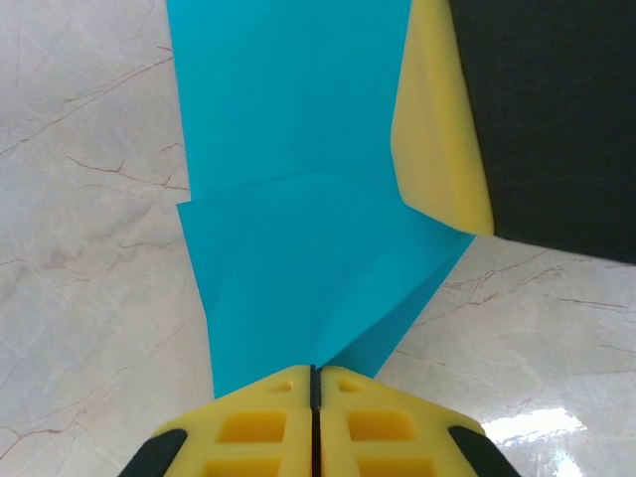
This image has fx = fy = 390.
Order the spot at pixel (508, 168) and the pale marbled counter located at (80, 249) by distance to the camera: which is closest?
the spot at pixel (508, 168)
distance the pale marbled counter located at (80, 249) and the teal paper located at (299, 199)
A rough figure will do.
7 cm
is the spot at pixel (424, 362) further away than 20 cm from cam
no
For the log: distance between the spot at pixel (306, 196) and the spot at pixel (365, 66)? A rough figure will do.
4 cm
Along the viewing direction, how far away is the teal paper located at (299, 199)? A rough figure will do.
11 cm
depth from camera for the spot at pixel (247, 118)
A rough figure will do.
11 cm
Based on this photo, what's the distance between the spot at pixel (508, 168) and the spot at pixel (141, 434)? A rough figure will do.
11 cm
